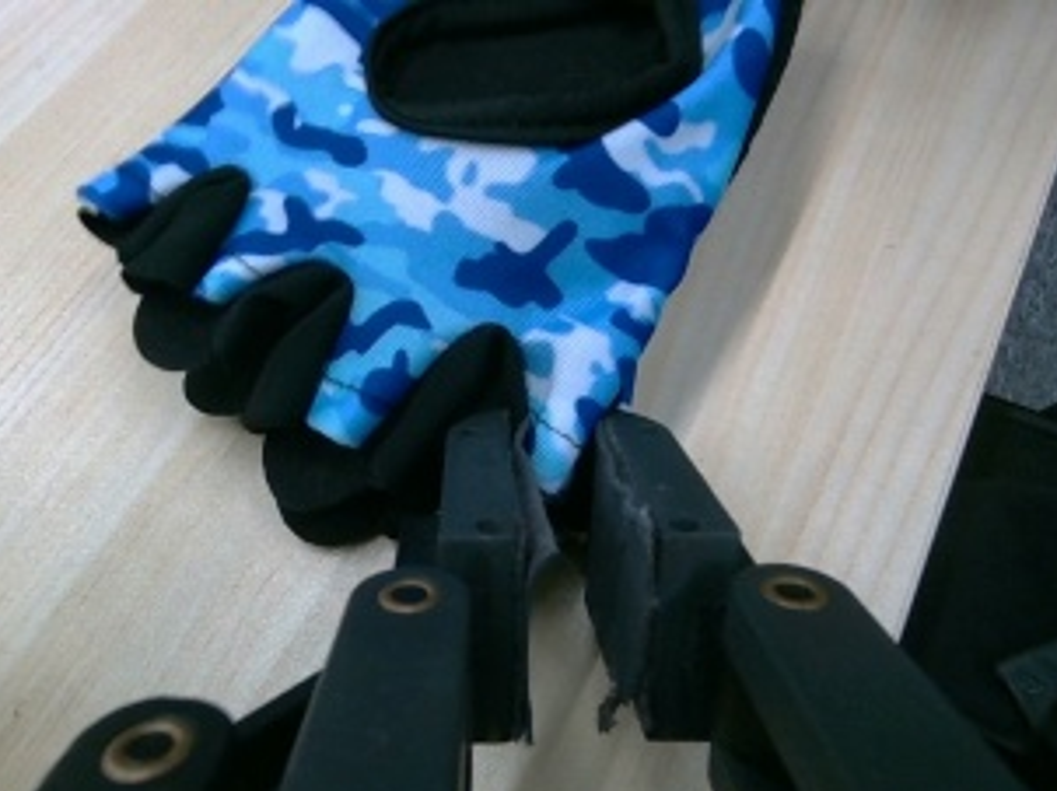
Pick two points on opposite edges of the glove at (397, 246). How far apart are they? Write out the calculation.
Actual span: about 7.7 cm
Endpoints: (117, 246), (691, 246)
Span in the image = 691 - 117 = 574 px
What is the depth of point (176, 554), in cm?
11.7
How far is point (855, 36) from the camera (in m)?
0.152
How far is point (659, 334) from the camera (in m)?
0.127
